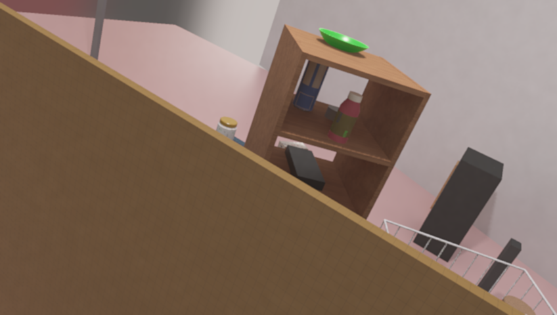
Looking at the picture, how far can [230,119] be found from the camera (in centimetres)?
142.3

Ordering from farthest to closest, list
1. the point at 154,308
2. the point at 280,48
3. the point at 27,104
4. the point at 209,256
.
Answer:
1. the point at 280,48
2. the point at 27,104
3. the point at 154,308
4. the point at 209,256

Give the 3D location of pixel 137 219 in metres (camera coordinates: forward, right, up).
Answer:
(0.691, -0.237, -0.105)

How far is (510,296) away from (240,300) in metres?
0.774

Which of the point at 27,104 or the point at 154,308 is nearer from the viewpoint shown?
the point at 154,308

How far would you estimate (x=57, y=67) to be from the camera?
709 mm

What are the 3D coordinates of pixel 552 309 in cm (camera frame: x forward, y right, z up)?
(99.3, 66.2, -36.8)

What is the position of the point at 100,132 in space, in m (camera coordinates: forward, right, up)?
(0.691, -0.300, 0.041)

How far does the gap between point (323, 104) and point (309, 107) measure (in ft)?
0.446

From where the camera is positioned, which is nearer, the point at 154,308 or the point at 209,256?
the point at 209,256

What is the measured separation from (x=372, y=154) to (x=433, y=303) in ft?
1.530

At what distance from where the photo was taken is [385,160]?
894 millimetres

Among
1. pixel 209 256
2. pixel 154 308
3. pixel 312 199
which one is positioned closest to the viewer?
pixel 312 199

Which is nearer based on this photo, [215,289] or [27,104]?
[215,289]

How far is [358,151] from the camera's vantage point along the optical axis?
88.5 centimetres

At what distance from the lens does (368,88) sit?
1.111 m

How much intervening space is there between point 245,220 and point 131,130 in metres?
0.240

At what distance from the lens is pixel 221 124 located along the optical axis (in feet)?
4.597

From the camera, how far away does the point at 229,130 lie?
4.586ft

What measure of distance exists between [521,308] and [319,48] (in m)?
0.795

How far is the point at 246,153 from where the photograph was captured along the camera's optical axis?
1.837 ft

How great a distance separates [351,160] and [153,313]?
0.623 metres

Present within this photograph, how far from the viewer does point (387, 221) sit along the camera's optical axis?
3.652 ft
